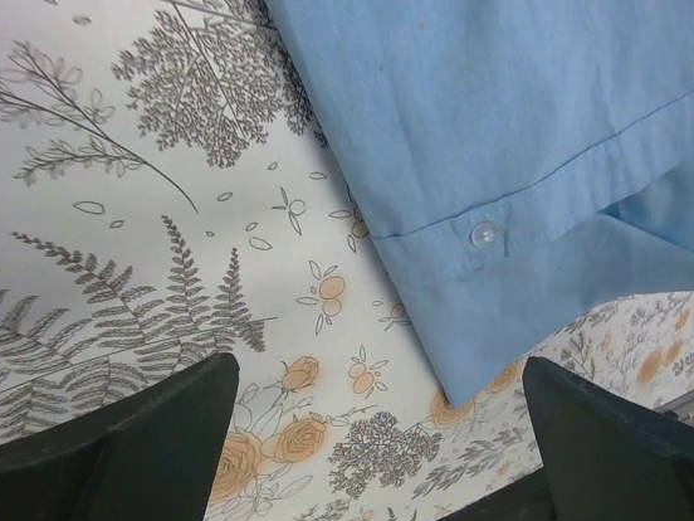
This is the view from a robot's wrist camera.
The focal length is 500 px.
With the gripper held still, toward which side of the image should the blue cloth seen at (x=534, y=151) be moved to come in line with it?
left

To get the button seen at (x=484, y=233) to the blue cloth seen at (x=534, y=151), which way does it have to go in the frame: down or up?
up

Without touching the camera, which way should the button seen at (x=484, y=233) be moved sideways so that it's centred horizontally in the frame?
left

